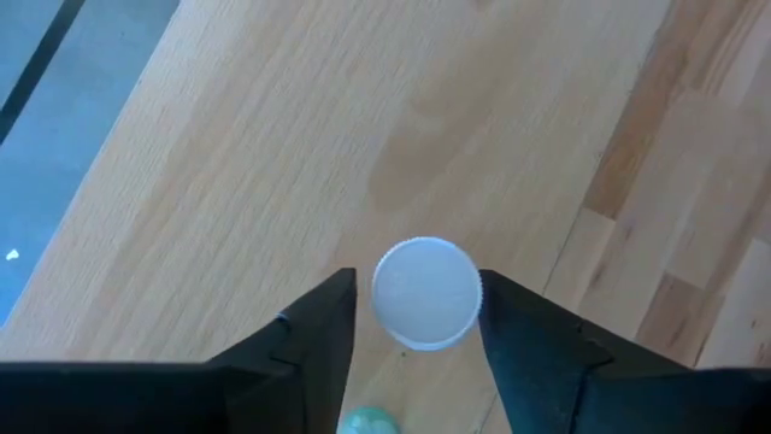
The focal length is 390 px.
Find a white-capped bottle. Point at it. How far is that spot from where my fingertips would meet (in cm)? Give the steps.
Where the fingertips would meet: pixel (424, 288), depth: about 11.0 cm
White-capped bottle: pixel (424, 293), depth: about 9.2 cm
Ahead = object depth - fingertip depth = 9.2 - 11.0 = -1.8 cm
Right of the fingertips: about -0.2 cm
Down from the fingertips: about -0.2 cm
Straight-line distance = sqrt(ahead^2 + right^2 + down^2) = sqrt((-1.8)^2 + (-0.2)^2 + (-0.2)^2) = 1.8 cm
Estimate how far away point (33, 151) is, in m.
1.25
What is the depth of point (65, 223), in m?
0.17
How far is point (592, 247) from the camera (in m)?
0.29
